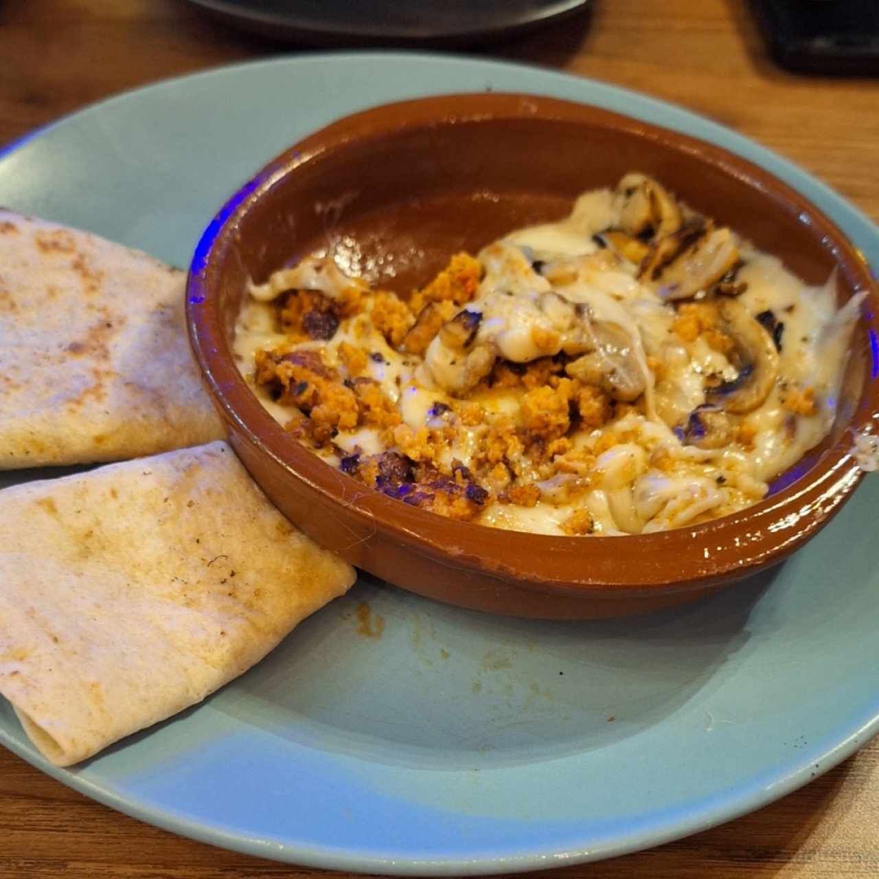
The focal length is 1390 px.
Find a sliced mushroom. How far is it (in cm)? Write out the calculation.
Location: (746, 360)
Opposite edges: (737, 299), (747, 411)
Apparent span = sqrt((747 - 737)^2 + (411 - 299)^2) = 112 px
Actual span ≈ 2.4 cm
Distance from the camera = focal length * actual span / apparent span = 1390 * 2.4 / 112 = 29.8 cm
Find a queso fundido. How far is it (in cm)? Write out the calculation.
Location: (560, 371)
Opposite edges: (248, 380), (846, 358)
Apparent span = sqrt((846 - 248)^2 + (380 - 358)^2) = 598 px
Actual span ≈ 12.5 cm
Distance from the camera = focal length * actual span / apparent span = 1390 * 12.5 / 598 = 29.1 cm
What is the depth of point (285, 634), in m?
0.26
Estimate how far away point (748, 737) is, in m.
0.25
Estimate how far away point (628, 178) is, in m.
0.33
